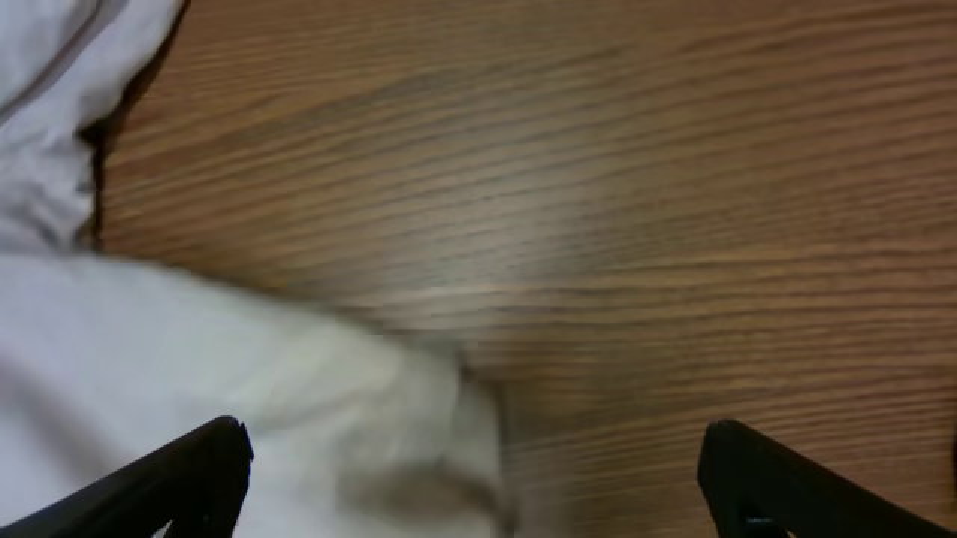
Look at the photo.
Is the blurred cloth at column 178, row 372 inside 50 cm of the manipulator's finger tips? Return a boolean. true
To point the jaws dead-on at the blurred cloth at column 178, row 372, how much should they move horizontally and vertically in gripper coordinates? left 16.5 cm; down 9.3 cm
